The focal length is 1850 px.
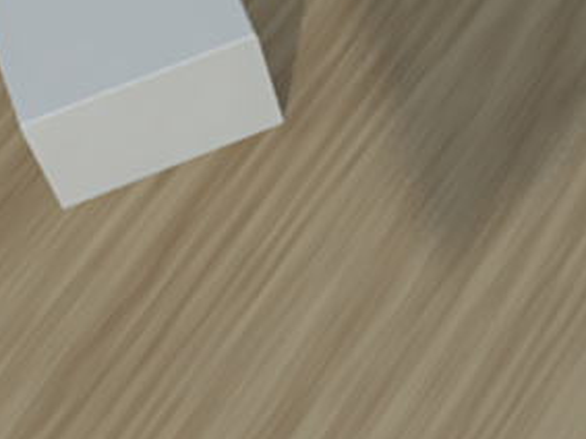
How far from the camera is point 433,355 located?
23.86 inches

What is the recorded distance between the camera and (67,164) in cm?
63.8

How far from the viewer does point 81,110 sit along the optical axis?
0.617m

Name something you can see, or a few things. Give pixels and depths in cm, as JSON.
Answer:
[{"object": "box", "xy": [123, 40], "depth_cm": 62.4}]

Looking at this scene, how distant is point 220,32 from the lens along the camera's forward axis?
2.030ft
